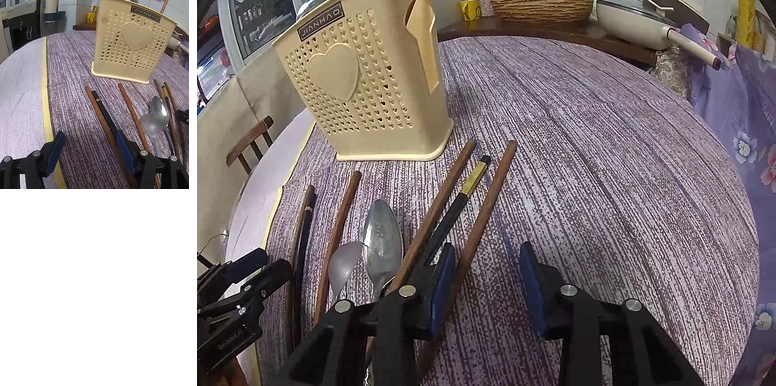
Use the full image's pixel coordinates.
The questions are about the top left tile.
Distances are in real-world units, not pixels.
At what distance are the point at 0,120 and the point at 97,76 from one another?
0.639 feet

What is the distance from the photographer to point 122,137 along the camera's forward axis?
95 millimetres

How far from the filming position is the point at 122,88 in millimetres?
191

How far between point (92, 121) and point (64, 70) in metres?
0.129

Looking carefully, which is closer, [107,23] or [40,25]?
[107,23]

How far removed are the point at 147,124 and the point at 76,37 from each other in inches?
16.71

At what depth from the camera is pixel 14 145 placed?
0.321ft

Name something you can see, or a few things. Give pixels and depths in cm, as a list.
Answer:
- cream perforated utensil holder [132,41]: 15.8 cm
- black chopstick [104,109]: 15.6 cm
- round bench [72,60]: 25.3 cm
- brown chopstick [95,106]: 15.8 cm

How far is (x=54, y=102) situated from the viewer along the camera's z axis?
15.6 centimetres

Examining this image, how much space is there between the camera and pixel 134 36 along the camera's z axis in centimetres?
15.1

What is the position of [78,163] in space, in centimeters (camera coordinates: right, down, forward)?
(-1.7, 7.6, 10.0)

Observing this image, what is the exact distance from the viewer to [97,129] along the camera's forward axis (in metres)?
0.134

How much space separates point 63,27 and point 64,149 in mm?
951

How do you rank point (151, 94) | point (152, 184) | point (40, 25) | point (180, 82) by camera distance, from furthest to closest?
point (40, 25), point (180, 82), point (151, 94), point (152, 184)

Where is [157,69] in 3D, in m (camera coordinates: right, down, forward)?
(0.200, -0.083, 0.295)

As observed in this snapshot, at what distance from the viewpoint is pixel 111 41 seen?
16.4cm

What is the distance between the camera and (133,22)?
5.25 inches

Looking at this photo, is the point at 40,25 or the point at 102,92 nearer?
the point at 102,92
